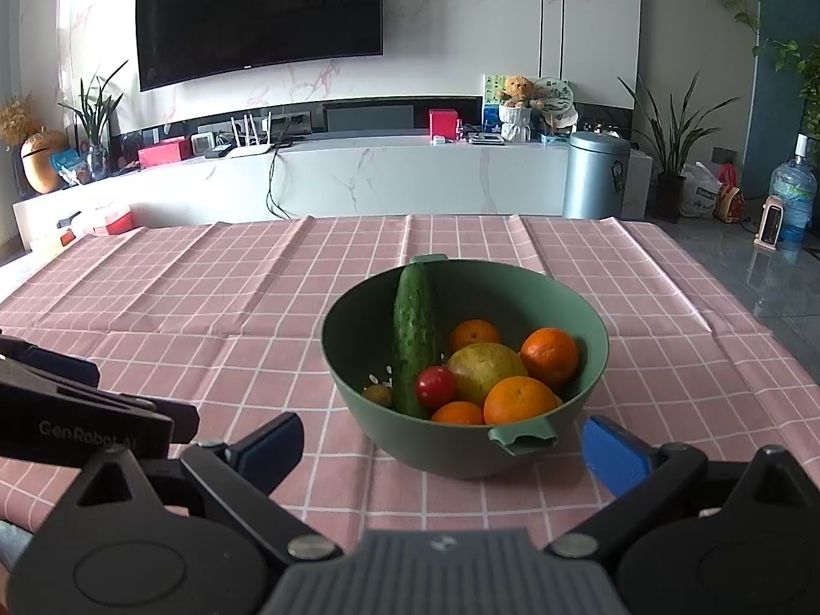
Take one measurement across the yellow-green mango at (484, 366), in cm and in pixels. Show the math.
Real size: about 4.5 cm
Edges: (457, 385), (511, 350)
Apparent size = sqrt((511 - 457)^2 + (385 - 350)^2) = 64 px
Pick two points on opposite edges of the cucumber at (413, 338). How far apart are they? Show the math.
Real size: about 3.3 cm
Edges: (393, 338), (438, 339)
Apparent size = sqrt((438 - 393)^2 + (339 - 338)^2) = 45 px
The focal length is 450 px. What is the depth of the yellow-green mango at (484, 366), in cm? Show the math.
Depth = focal length * real size / apparent size = 450 * 4.5 / 64 = 31.6 cm
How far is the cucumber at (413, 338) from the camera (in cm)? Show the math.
Depth = focal length * real size / apparent size = 450 * 3.3 / 45 = 33.0 cm
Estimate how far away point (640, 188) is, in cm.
182.7
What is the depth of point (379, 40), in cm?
160.8
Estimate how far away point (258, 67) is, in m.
1.63
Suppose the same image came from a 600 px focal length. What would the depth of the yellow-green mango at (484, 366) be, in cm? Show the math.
Depth = focal length * real size / apparent size = 600 * 4.5 / 64 = 42.2 cm
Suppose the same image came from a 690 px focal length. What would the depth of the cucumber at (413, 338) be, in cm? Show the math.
Depth = focal length * real size / apparent size = 690 * 3.3 / 45 = 50.6 cm
